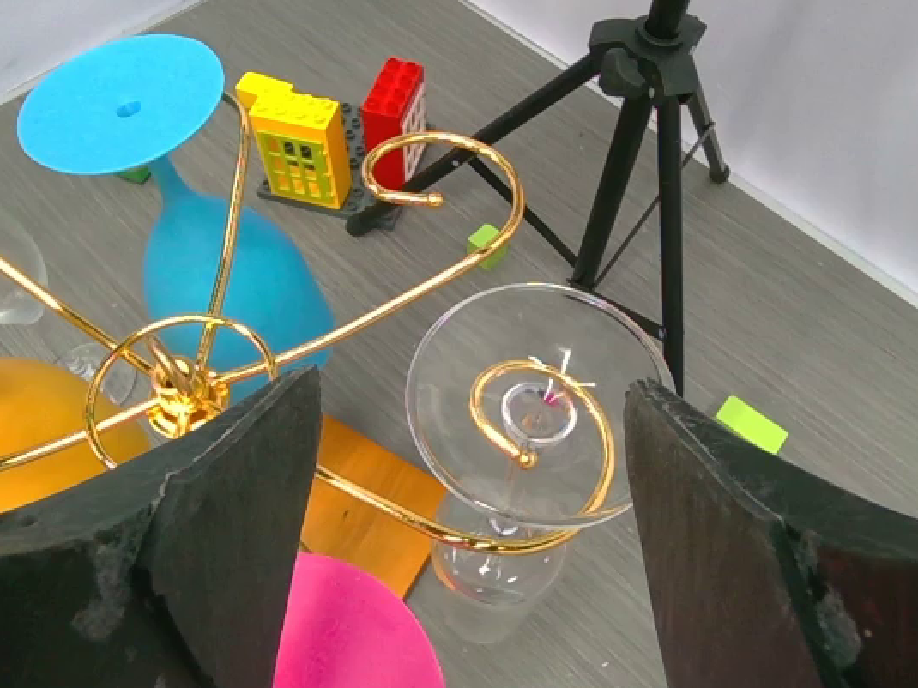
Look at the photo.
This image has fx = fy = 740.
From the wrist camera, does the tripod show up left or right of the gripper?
Right.
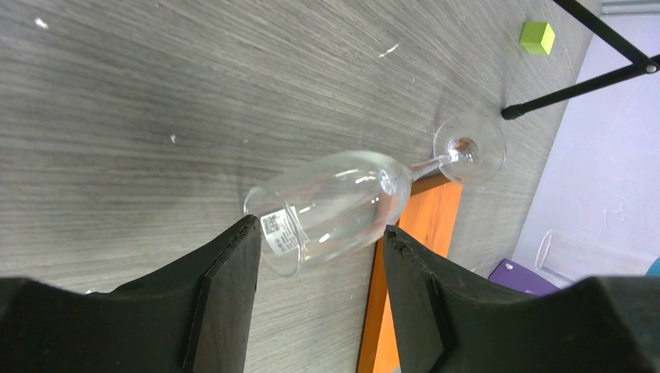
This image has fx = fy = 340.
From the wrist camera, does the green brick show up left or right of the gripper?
Right.
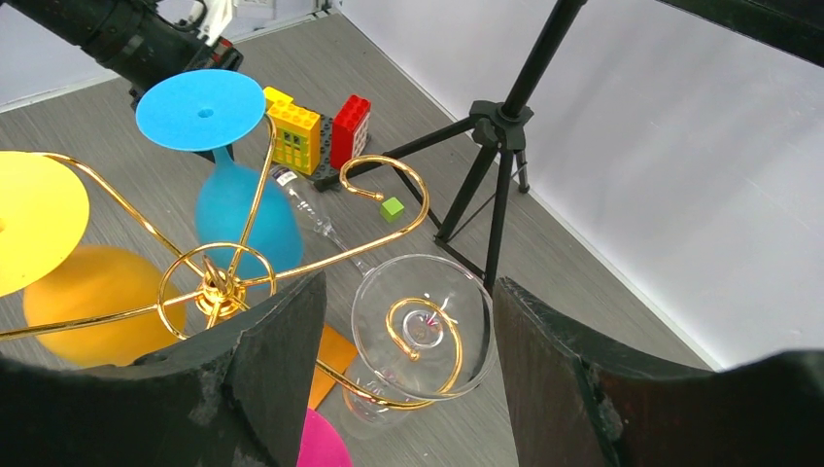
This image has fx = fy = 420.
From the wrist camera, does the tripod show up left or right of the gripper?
Right.
